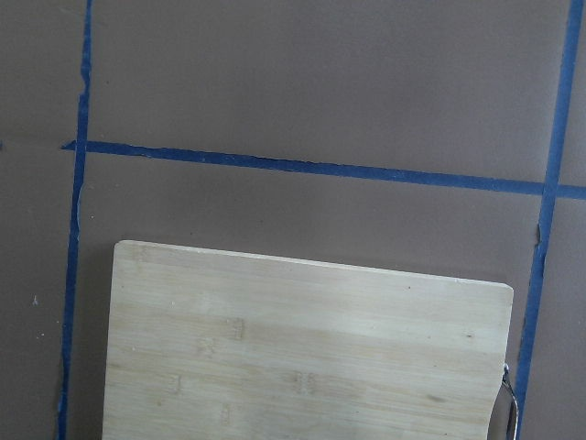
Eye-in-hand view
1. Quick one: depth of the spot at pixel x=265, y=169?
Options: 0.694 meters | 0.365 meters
0.365 meters
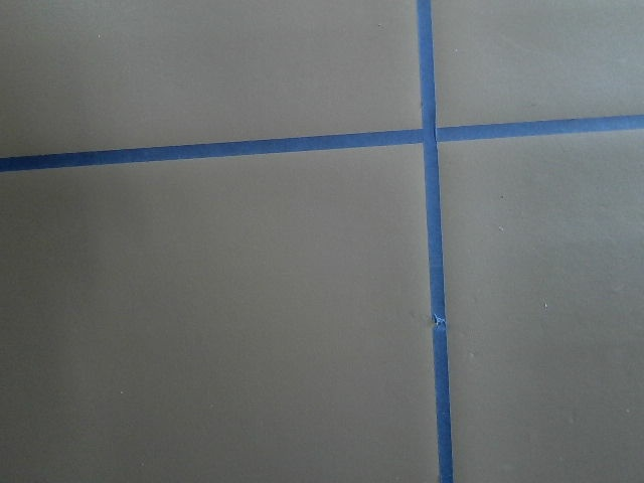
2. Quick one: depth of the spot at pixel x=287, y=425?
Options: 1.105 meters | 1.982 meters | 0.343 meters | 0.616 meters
0.343 meters
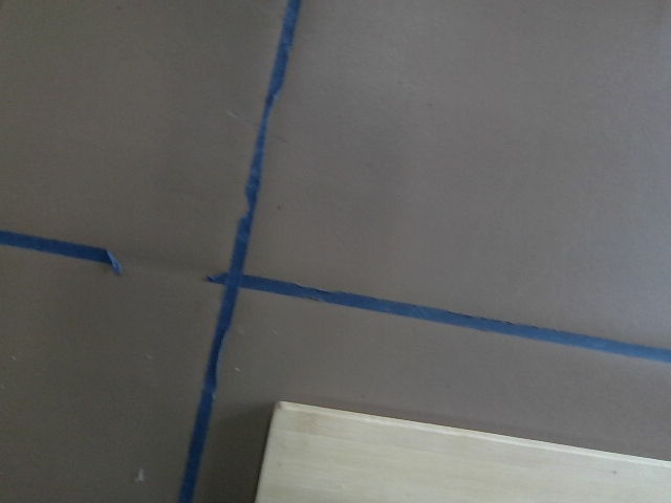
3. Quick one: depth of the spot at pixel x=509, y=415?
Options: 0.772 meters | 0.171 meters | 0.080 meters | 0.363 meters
0.363 meters
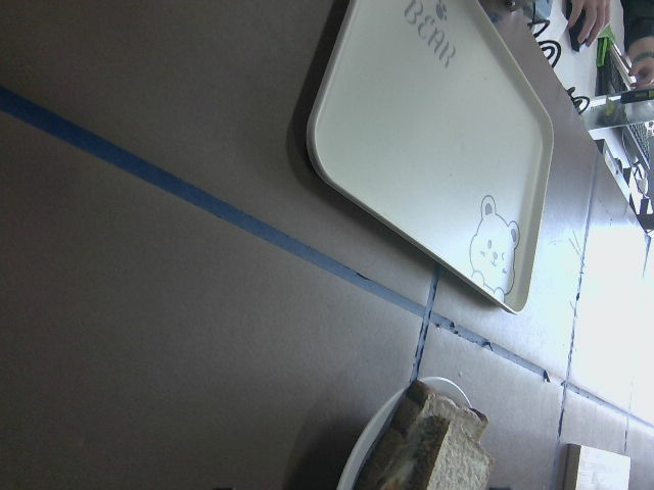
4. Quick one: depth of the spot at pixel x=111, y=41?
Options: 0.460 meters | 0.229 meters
0.229 meters
